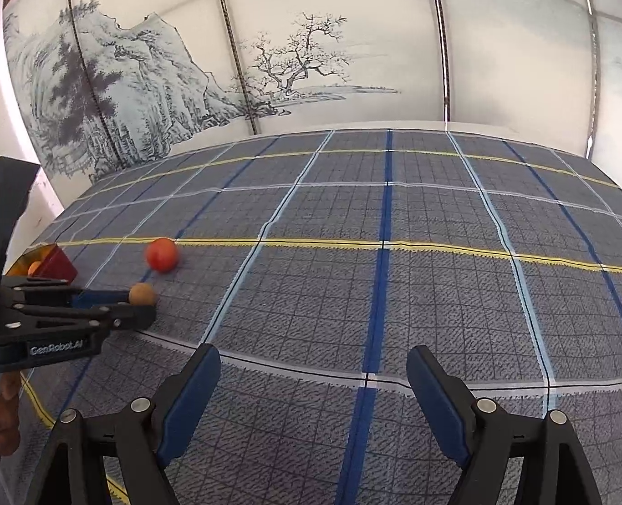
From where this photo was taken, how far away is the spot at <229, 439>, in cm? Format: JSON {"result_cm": 11.3}
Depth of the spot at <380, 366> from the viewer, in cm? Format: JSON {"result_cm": 13.4}
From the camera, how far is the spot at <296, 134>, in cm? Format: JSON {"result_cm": 50.0}
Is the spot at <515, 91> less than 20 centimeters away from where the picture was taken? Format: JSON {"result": false}
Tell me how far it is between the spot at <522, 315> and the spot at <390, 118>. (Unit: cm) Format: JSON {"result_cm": 59.6}
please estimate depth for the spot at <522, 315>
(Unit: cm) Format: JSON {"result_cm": 13.5}
